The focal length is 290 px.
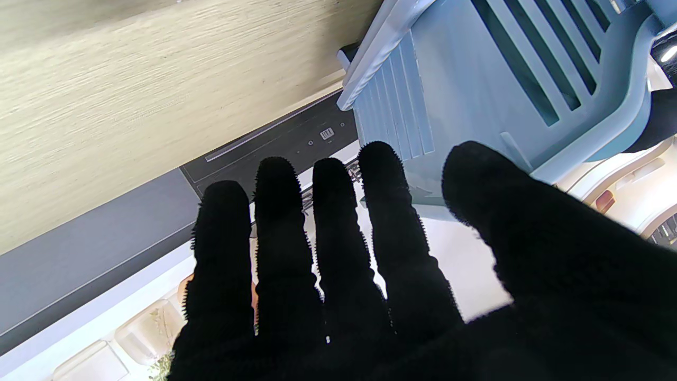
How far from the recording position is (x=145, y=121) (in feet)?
0.887

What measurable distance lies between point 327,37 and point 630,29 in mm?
253

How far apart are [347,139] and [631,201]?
2.575 feet

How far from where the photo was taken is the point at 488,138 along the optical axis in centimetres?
17.6

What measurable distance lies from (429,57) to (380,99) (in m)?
0.092

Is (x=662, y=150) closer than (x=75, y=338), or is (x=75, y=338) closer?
(x=75, y=338)

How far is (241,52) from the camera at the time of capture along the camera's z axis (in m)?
0.254

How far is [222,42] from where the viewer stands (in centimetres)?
22.5

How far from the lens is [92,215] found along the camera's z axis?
1.437 feet

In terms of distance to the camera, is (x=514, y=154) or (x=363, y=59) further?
(x=363, y=59)

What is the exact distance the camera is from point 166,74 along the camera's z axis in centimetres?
22.3

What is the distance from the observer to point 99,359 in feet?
1.364

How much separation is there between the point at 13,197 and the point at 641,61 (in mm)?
511

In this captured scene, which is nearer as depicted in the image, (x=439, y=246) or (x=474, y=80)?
(x=474, y=80)

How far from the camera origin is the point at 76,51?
159 mm

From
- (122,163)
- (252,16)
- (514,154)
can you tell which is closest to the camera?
(514,154)

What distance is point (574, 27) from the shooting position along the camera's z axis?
0.615 ft

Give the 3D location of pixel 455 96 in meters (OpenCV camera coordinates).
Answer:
(0.074, -0.060, 0.189)

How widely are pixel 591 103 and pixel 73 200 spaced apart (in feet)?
1.714

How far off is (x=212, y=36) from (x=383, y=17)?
4.99 inches

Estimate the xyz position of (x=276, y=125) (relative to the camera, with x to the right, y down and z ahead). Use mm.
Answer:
(-120, -115, 528)

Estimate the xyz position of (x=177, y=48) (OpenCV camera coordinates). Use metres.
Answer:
(-0.117, -0.099, 0.203)

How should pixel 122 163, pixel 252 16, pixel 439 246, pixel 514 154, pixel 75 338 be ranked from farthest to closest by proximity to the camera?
pixel 439 246 → pixel 75 338 → pixel 122 163 → pixel 252 16 → pixel 514 154
